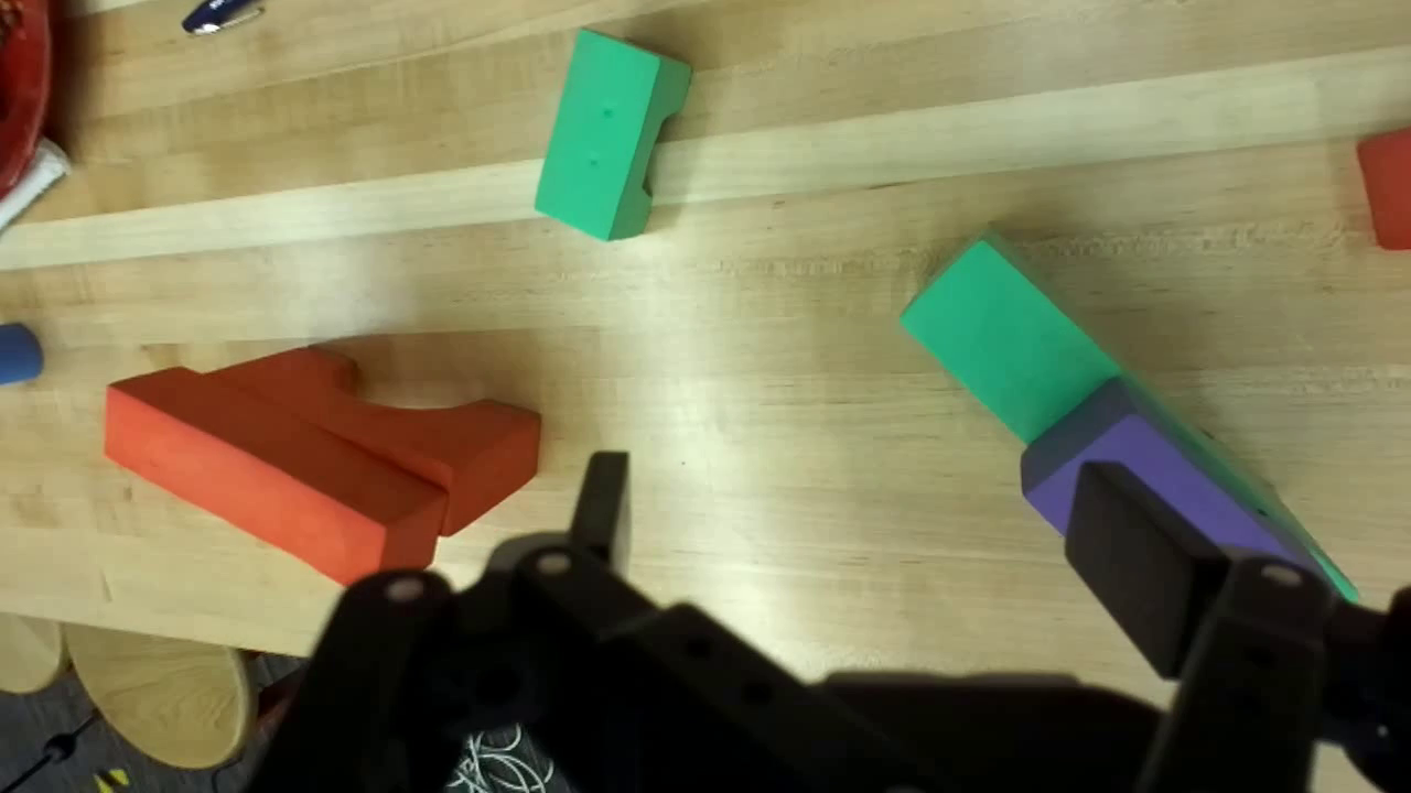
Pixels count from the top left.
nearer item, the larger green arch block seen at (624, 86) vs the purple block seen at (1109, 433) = purple block
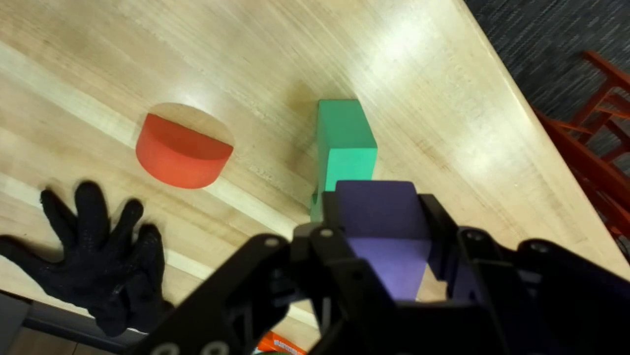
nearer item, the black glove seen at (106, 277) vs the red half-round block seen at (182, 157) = red half-round block
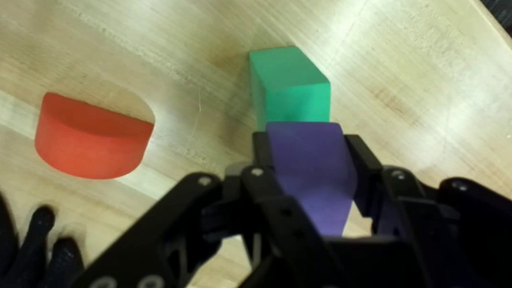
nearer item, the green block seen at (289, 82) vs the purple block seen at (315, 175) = purple block
